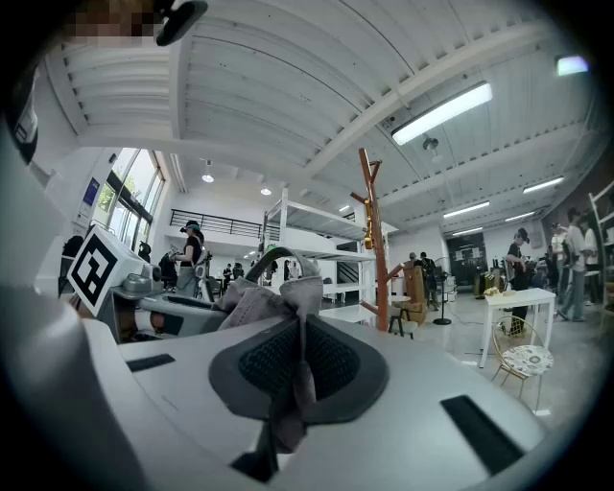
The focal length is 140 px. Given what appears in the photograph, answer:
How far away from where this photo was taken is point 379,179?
2.555 meters

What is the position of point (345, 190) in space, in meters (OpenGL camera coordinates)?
(0.830, 1.131, -2.929)

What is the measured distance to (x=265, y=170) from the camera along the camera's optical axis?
2143 millimetres

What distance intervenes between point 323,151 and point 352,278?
489.8 centimetres

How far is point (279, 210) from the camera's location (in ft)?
5.078

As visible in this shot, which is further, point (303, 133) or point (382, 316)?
point (303, 133)

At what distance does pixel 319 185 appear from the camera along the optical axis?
2609mm

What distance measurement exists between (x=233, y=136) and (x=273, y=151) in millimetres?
627

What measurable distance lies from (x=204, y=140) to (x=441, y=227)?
274.38 inches

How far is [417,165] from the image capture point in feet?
6.526

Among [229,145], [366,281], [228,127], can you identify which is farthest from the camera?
[366,281]

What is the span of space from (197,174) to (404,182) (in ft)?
24.703

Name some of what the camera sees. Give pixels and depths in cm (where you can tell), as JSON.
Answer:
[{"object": "coat rack", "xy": [377, 241], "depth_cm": 49.5}, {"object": "cap fabric", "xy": [302, 292]}]

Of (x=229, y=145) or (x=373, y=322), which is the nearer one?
(x=229, y=145)

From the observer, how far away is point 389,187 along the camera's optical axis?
9.072 feet

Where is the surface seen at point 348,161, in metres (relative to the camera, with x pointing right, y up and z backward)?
(0.689, 1.348, -2.154)

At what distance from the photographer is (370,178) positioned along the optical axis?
21.31 inches

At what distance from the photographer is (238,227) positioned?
673.9cm
